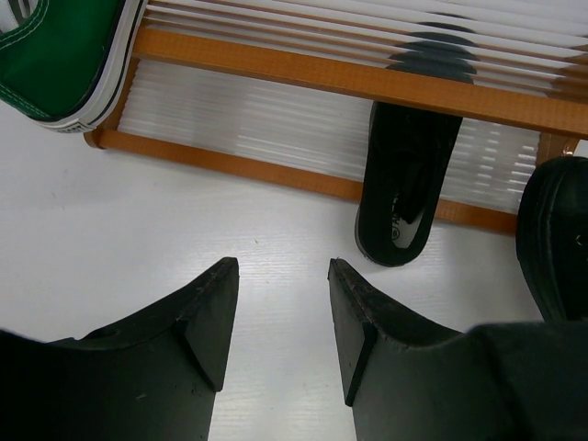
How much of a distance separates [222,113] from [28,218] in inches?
10.07

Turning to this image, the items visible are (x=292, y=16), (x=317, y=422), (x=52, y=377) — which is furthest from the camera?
(x=317, y=422)

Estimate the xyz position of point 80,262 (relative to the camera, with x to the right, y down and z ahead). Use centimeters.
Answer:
(-24.3, 4.1, 39.9)

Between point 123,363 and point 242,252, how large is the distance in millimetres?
336

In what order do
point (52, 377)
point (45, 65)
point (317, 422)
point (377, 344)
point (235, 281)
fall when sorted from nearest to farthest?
point (52, 377) → point (377, 344) → point (235, 281) → point (45, 65) → point (317, 422)

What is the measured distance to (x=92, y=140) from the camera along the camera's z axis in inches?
15.16

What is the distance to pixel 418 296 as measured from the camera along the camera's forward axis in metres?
0.369

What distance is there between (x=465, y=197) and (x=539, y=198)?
0.315ft

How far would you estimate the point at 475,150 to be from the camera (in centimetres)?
38.5

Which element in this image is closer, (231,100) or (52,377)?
(52,377)

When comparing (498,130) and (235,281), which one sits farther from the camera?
(498,130)

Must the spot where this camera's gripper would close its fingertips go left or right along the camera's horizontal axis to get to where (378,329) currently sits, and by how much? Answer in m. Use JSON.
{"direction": "right", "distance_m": 0.023}

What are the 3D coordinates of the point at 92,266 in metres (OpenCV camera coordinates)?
(-0.228, 0.046, 0.398)

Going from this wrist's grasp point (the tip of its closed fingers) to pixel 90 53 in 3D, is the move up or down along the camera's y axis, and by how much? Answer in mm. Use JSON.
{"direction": "up", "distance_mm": 123}

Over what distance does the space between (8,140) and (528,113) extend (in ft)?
1.765

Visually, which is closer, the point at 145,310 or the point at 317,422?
the point at 145,310

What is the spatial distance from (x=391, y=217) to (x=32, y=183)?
1.346 ft

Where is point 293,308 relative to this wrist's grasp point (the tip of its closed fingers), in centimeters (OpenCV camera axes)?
(0.3, 7.0, 22.6)

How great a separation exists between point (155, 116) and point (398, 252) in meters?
0.312

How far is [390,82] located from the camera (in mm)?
241

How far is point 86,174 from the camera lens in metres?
0.415

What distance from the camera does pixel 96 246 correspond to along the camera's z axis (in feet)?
1.315

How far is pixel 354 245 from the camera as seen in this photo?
382 millimetres

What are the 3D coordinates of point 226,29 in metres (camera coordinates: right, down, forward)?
(-0.054, -0.151, 0.276)

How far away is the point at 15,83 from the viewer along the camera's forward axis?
0.196m

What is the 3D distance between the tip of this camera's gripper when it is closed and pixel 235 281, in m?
0.022

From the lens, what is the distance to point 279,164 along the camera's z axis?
0.382 metres
